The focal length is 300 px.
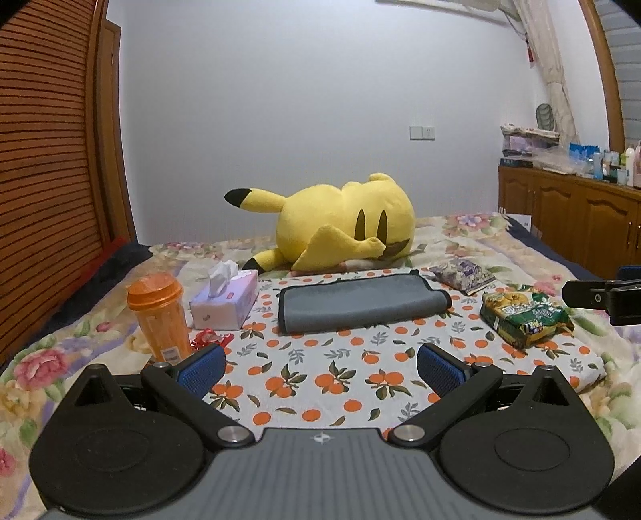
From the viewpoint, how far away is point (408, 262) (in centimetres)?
81.3

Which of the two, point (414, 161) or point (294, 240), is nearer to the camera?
point (294, 240)

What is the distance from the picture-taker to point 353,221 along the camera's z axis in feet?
2.544

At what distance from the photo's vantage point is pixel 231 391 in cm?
35.5

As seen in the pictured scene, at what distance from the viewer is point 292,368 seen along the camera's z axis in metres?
0.398

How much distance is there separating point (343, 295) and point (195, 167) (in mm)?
1576

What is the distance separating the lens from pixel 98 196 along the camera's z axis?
2.495ft

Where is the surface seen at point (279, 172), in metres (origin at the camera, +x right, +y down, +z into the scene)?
(-0.269, -0.640, 1.739)

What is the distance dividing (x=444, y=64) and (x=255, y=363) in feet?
6.887

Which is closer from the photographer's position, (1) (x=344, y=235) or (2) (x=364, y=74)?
(1) (x=344, y=235)

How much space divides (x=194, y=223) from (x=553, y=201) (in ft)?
7.234

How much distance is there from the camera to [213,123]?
158.9 cm

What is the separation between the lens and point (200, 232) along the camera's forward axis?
1.842 m

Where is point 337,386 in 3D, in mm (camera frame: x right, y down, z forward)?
(17, 138, 357)

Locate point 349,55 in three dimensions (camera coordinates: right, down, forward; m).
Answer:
(0.161, -1.384, 1.479)

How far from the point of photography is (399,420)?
0.292 m

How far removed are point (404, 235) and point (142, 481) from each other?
800mm

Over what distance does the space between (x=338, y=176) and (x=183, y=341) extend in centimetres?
158.7

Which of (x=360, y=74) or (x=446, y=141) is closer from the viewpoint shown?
(x=360, y=74)

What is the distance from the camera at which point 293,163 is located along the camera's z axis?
1.724 m

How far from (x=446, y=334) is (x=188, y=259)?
31.85 inches
